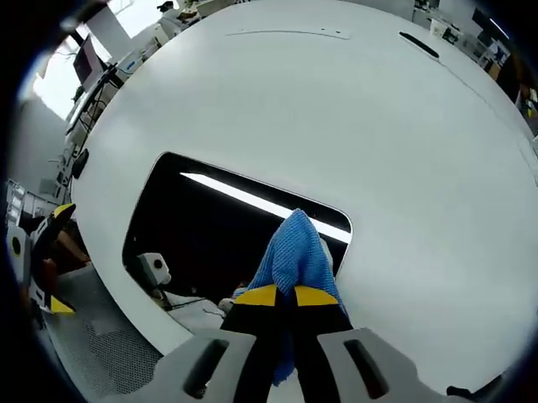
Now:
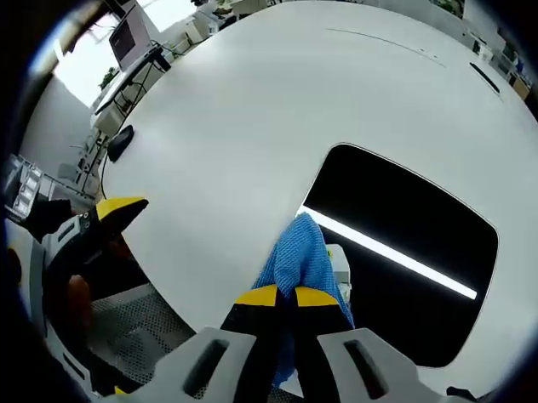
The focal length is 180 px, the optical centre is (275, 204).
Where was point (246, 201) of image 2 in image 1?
[122, 200]
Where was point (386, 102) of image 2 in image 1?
[227, 98]
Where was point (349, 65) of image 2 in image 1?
[218, 70]
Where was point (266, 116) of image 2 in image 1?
[143, 136]
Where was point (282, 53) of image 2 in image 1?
[178, 72]
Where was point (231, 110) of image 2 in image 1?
[130, 134]
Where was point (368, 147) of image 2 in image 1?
[186, 148]
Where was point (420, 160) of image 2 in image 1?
[230, 147]
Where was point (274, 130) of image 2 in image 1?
[142, 148]
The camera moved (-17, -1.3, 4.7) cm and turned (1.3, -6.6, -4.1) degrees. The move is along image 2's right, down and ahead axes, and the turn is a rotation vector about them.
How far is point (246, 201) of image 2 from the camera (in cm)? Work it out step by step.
Same point in image 1: (122, 200)
Lens distortion: too large to triangulate
Depth ≈ 16.8 cm
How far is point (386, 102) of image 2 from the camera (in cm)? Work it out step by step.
Same point in image 1: (227, 98)
Lens distortion: too large to triangulate
Depth ≈ 16.5 cm
